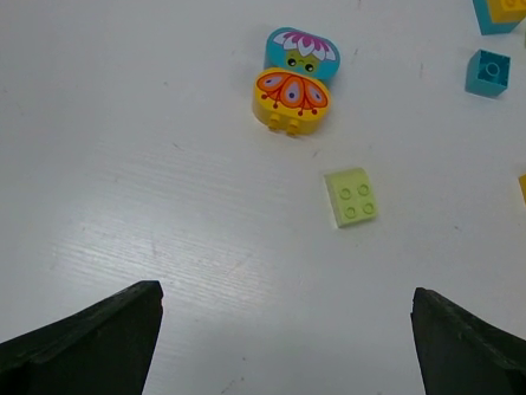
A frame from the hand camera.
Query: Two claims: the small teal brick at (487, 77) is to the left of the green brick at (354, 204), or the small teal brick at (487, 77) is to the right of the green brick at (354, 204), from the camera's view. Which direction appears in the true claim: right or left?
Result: right
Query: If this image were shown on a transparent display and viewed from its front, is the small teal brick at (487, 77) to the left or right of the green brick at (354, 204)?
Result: right
